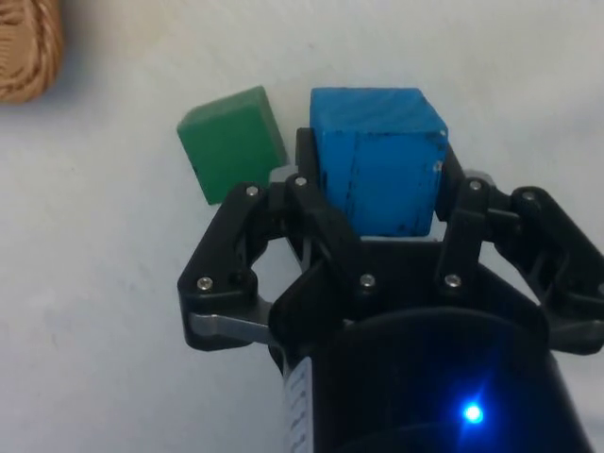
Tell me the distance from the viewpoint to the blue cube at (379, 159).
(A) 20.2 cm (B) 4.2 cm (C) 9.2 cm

A

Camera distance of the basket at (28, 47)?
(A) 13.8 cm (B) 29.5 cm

B

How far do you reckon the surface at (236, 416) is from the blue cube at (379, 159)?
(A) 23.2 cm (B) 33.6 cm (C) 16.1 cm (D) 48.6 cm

B

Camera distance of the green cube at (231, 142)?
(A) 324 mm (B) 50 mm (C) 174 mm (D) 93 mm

A

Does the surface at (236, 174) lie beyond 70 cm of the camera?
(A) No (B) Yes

A

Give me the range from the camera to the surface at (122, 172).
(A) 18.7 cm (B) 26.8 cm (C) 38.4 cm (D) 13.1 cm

C

